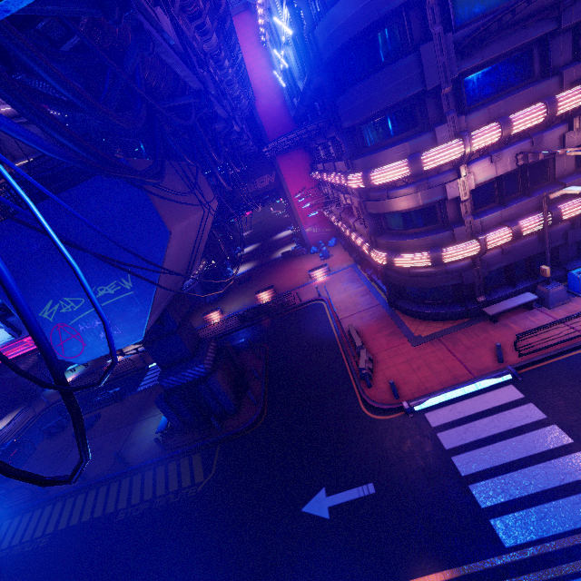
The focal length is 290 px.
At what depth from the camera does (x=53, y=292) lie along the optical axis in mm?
11359

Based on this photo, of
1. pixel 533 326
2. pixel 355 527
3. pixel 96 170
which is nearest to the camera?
pixel 96 170

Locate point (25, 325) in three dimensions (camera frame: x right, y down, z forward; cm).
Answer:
(-176, 23, 193)

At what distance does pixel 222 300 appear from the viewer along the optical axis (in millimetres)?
36219

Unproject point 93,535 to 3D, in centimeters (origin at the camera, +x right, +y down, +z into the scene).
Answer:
(-946, 1177, 1398)

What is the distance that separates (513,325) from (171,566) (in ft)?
61.0

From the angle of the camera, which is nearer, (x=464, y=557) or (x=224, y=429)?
(x=464, y=557)

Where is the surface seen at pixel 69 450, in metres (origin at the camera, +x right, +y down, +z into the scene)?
(-15.75, 11.42, 20.70)

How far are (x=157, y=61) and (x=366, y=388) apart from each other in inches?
589

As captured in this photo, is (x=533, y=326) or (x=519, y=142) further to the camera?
(x=533, y=326)

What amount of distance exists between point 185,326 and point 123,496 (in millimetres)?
9308

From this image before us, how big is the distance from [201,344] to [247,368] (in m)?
4.44

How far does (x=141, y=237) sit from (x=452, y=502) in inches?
555

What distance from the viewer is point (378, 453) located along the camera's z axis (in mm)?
11961

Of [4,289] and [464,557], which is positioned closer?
[4,289]

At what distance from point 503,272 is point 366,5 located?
1438 centimetres

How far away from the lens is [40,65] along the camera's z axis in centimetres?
288

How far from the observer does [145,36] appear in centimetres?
452

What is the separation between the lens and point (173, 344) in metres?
16.2

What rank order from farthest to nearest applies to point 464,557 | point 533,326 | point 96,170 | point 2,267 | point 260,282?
point 260,282 > point 533,326 > point 464,557 > point 96,170 > point 2,267

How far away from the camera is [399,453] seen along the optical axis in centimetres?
1162

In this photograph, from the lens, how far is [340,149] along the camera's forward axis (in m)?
20.2

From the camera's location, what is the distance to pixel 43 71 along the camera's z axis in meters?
2.92
